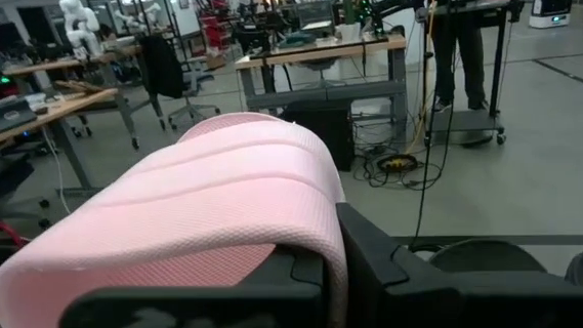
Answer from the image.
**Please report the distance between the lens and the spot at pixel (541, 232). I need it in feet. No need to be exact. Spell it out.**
Five feet

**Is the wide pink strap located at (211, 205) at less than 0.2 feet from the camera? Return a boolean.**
False

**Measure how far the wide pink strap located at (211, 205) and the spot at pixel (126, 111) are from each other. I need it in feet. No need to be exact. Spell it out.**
Twelve feet

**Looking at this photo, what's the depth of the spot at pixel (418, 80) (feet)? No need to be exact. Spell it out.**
Ten feet

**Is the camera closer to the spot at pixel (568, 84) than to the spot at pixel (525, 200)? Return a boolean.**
False

